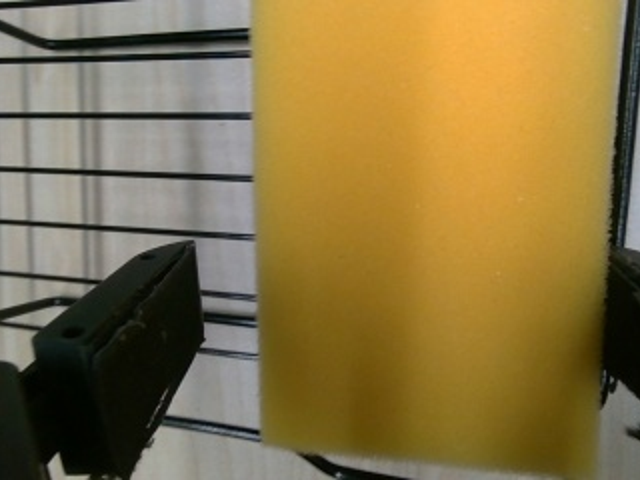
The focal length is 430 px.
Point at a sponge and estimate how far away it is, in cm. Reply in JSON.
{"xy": [429, 229], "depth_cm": 8.4}
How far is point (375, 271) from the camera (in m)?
0.087
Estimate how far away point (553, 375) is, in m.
0.082
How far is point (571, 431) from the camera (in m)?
0.083
